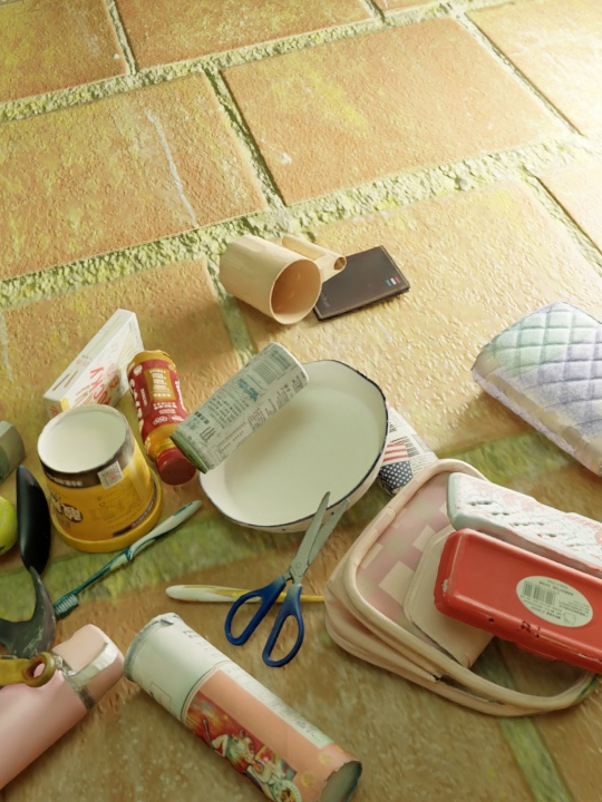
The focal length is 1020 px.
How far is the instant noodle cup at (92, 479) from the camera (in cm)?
104.2
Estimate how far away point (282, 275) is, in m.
1.22
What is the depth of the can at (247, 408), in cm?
104.1
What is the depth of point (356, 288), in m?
1.27
